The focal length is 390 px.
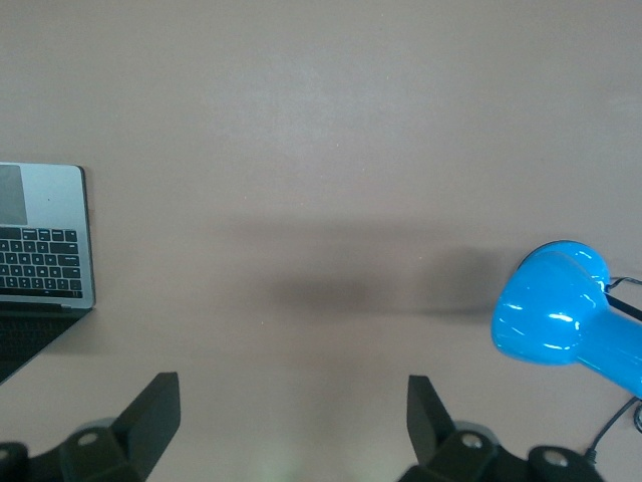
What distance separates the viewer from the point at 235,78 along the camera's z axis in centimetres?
51.6

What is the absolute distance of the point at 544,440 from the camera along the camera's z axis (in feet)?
2.096

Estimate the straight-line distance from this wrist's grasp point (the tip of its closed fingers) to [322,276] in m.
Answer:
0.412

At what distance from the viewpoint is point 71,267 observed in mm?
564

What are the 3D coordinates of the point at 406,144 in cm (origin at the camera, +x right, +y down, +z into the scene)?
(11.5, -13.6, 53.5)

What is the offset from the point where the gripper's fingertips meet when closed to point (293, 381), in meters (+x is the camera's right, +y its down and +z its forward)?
(-0.037, 0.159, 0.449)

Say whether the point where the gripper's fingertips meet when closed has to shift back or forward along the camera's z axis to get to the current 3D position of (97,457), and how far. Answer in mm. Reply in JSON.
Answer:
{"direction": "back", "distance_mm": 67}

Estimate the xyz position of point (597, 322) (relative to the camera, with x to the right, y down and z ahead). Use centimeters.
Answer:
(22.7, 6.6, 31.9)

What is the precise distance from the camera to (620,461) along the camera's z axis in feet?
2.125

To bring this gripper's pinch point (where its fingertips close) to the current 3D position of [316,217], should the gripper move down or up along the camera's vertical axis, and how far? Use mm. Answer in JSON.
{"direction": "up", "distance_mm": 96}

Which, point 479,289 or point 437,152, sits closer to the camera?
point 437,152

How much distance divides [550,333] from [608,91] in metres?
0.389

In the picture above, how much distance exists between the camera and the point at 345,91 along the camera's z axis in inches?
20.47

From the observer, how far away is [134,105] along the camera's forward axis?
0.523 metres

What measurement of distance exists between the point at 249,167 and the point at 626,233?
55.5 cm

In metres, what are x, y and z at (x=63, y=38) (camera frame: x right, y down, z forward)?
(-0.341, -0.268, 0.505)

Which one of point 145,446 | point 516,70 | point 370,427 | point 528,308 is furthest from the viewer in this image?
point 370,427

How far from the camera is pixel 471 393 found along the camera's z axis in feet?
2.029

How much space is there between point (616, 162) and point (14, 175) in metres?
0.841

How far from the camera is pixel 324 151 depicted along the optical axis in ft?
1.760

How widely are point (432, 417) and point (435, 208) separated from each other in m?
0.466

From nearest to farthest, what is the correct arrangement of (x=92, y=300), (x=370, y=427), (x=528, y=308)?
(x=528, y=308) < (x=92, y=300) < (x=370, y=427)

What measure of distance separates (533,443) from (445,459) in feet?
2.257

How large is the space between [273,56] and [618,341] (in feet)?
1.597

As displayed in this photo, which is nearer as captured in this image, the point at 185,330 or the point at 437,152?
the point at 437,152

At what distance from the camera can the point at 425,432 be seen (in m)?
0.123
